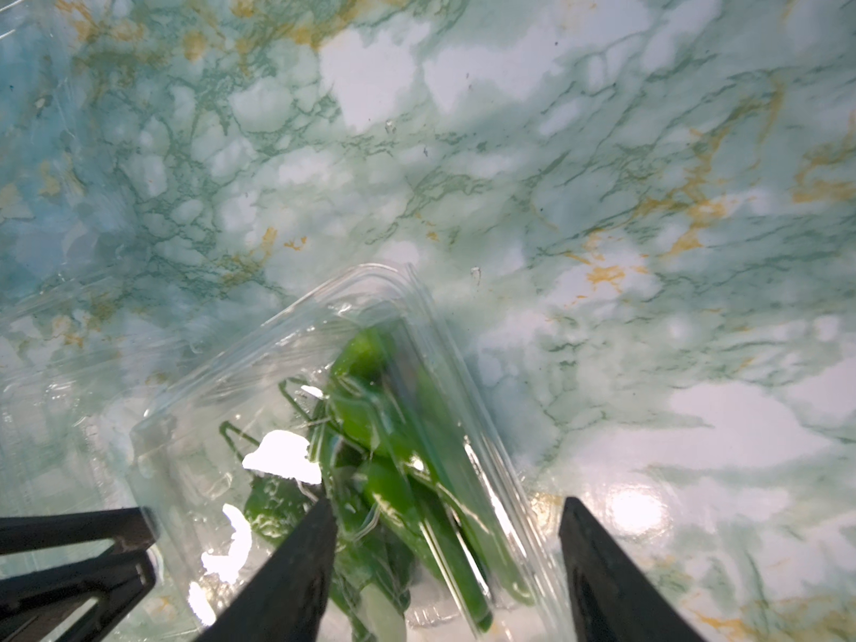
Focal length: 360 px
The end-effector-frame vertical offset from the gripper line to the container at (x=451, y=582) comes out to 6.8 centimeters down.
Relative to the camera, the container at (x=451, y=582) sits at a depth of 14.6 centimeters.
The lateral move that lines the hand up with the container at (x=451, y=582) is 0.6 centimeters right.
